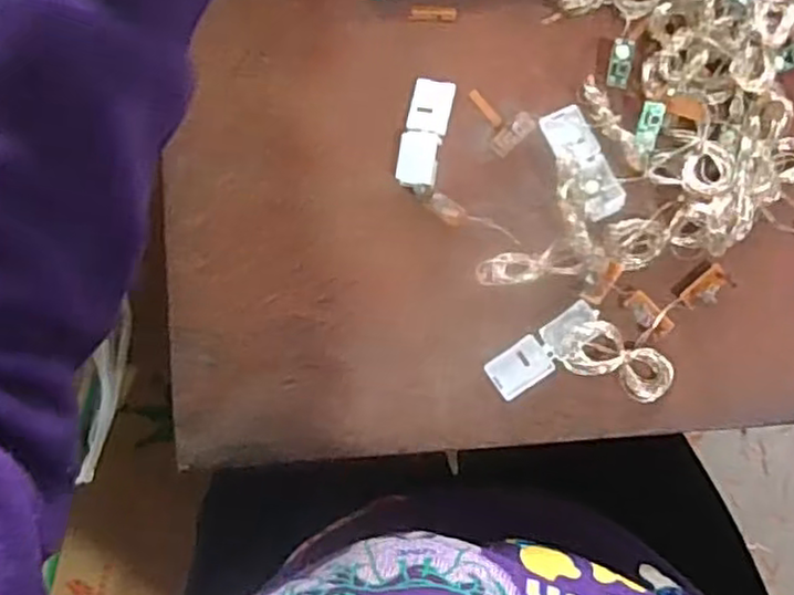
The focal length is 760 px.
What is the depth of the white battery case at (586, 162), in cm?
35.2
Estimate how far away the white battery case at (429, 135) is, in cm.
36.7
